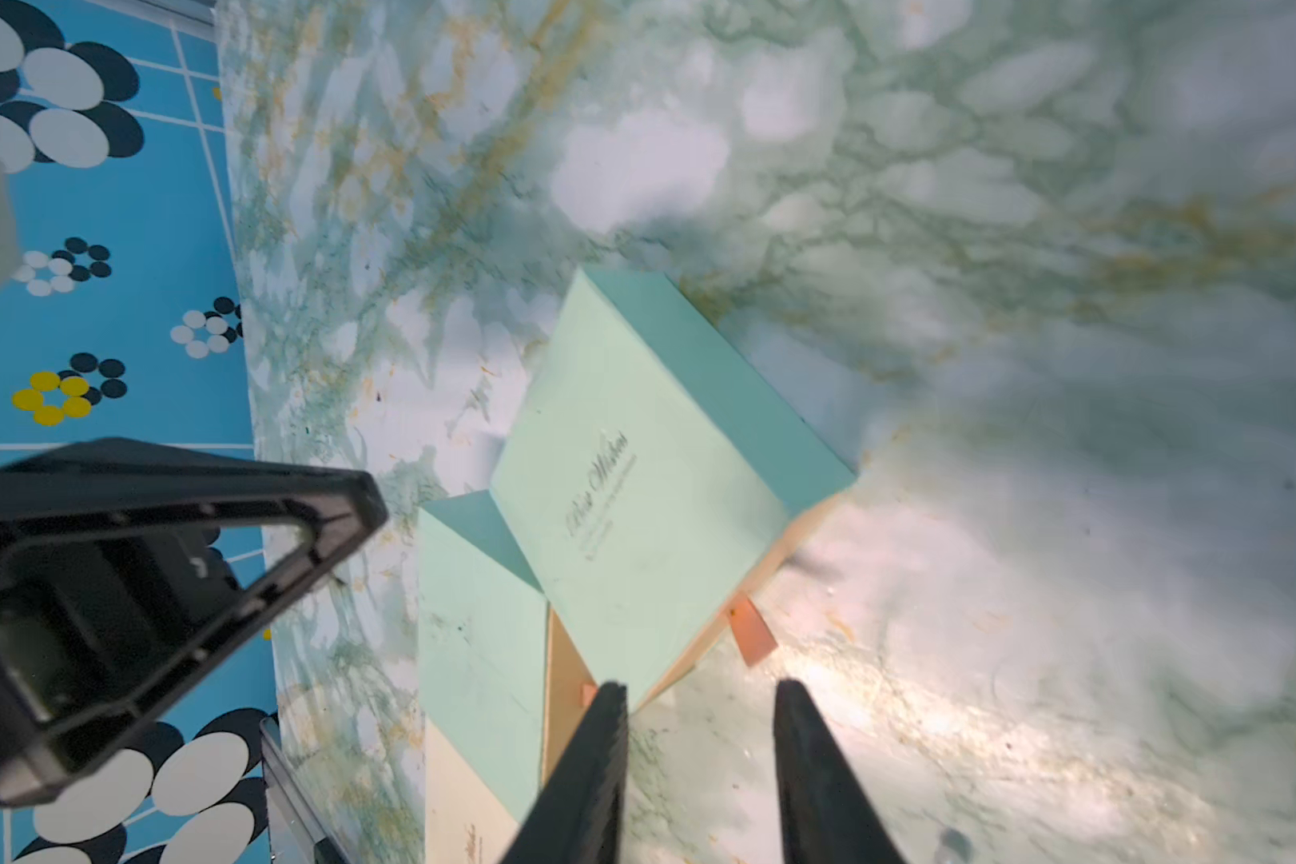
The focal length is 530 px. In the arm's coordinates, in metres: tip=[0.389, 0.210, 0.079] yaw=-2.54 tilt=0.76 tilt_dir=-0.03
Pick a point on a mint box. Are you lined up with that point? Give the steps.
Mint box: at (663, 482)
Spot straight below the gripper: (835, 596)
Offset right in the image ≈ -0.031 m
Offset up in the image ≈ 0.031 m
Image right, in the arm's axes = (cos(yaw), sin(yaw)) = (cos(-2.54), sin(-2.54)) = (-0.824, -0.566)
Image up, in the arm's axes = (-sin(yaw), cos(yaw)) = (0.566, -0.824)
Move = offset right × image right + offset up × image up = -0.031 × (-0.824, -0.566) + 0.031 × (0.566, -0.824) = (0.043, -0.008) m
New position = tip + move = (0.389, 0.210) + (0.043, -0.008) = (0.432, 0.202) m
Length of the move = √(0.043² + (-0.008)²) = 0.044 m
Lined up (within 0.02 m)? 0.044 ≥ 0.02, so no
